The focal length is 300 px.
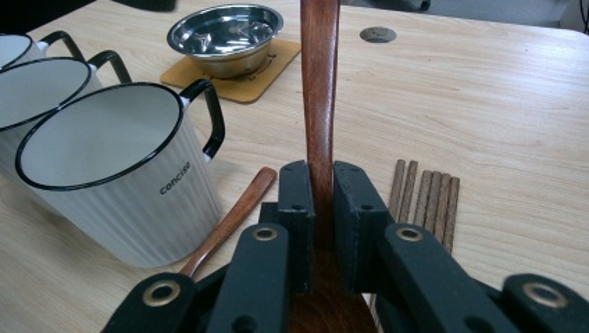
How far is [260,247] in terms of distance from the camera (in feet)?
0.211

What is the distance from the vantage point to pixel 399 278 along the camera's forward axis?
61mm

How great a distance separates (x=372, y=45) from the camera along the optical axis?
39.8cm

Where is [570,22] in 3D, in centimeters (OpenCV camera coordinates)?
(131.7, -68.4, 143.2)

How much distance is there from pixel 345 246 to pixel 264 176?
17.5 centimetres

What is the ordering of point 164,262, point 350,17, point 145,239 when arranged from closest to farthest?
1. point 145,239
2. point 164,262
3. point 350,17

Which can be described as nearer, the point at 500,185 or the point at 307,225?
the point at 307,225

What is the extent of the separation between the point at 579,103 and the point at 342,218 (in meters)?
0.352

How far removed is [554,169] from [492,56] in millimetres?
181

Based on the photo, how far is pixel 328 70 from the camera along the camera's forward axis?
0.093 m

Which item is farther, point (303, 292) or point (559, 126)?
point (559, 126)

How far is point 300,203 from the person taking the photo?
0.257 ft

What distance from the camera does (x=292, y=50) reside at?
15.54 inches

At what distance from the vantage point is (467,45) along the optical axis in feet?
1.252

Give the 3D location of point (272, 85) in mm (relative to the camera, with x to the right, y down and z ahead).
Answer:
(-24, -94, 351)

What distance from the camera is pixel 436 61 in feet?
1.185

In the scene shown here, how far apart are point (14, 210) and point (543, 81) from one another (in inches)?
20.89
